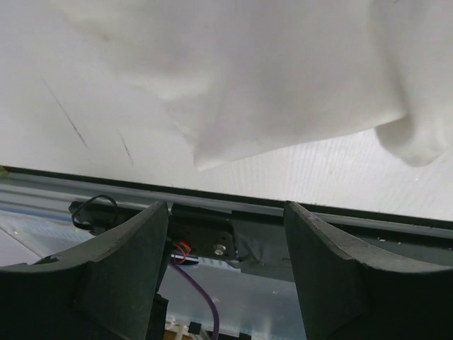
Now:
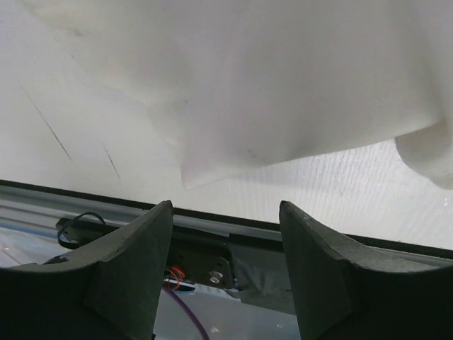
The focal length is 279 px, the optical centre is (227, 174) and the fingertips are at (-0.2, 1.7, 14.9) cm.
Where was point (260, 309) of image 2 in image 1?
[258, 277]
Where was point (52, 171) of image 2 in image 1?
[67, 159]
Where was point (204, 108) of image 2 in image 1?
[214, 103]
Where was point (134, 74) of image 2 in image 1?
[155, 73]
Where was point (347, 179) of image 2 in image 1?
[336, 160]
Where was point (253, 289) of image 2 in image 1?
[253, 259]
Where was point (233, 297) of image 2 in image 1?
[234, 267]
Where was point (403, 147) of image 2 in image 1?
[381, 134]
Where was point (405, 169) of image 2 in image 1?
[383, 152]
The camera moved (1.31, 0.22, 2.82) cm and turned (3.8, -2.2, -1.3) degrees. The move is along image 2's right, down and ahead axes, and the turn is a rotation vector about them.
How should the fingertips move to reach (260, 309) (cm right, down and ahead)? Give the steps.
Same point in image 1: (258, 277)
Lens distortion: small
Without the rotation = (258, 277) rotated by (-3.8, 2.2, 1.3) degrees = (267, 300)
Shift in y = 300 − 309 = -9 px, too small to triangulate
Depth by eye ≈ 34.2 cm
Right of the camera ≈ 4.0 cm
Down from the camera ≈ 16.7 cm
From the fingertips = (right, down, depth) − fingertips = (4.0, 16.7, 34.2) − (-0.2, 1.7, 14.9) = (4.2, 15.0, 19.3) cm
Would closing now pinch that exact spot? no
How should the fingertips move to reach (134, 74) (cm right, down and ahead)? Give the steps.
Same point in image 1: (155, 73)
Lens distortion: small
Without the rotation = (155, 73) rotated by (-3.8, 2.2, 1.3) degrees = (170, 93)
Shift in x = 170 − 134 = 36 px
Pixels from centre = 170 − 227 = -57 px
Depth = (focal length × move right − pixels from centre × move ahead) / shift = (279 × 1.31 − (-57) × 2.82) / 36 = (365.49 − (-160.74)) / 36 = 526.23 / 36 = 14.6 cm
Right of the camera = (x − centre x) × depth / focal length = (134 − 227) × 14.6 / 279 = -4.9 cm
Down from the camera = (y − centre y) × depth / focal length = (74 − 174) × 14.6 / 279 = -5.2 cm
From the fingertips = (right, down, depth) − fingertips = (-4.9, -5.2, 14.6) − (-0.2, 1.7, 14.9) = (-4.7, -6.9, -0.3) cm
Would closing now pinch that exact spot? no
